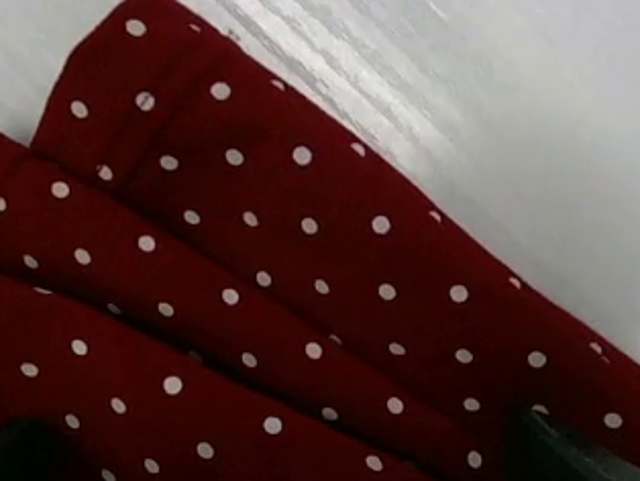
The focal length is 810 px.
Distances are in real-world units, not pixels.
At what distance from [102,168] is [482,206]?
69 millimetres

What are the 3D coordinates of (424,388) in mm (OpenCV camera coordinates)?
(18, 25, 137)

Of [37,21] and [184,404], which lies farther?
[37,21]

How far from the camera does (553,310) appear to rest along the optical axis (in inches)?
5.30

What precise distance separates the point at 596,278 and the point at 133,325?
84mm

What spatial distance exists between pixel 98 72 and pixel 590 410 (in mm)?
103

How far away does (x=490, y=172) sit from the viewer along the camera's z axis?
15.2cm

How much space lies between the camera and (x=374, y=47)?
6.09 inches

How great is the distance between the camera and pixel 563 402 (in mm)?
133

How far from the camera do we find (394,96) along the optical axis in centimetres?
15.4

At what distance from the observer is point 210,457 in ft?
0.439

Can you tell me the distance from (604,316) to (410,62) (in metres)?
0.059

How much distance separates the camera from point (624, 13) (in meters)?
0.147

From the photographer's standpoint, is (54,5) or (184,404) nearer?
(184,404)

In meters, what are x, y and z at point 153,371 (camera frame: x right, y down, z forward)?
(-0.028, 0.022, 0.135)

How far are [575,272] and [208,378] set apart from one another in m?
0.070

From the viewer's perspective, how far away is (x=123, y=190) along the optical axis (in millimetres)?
144

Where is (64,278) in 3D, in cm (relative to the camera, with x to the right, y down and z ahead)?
(-4.5, 0.7, 14.1)

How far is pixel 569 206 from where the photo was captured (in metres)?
0.149

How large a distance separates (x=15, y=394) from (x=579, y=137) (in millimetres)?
110
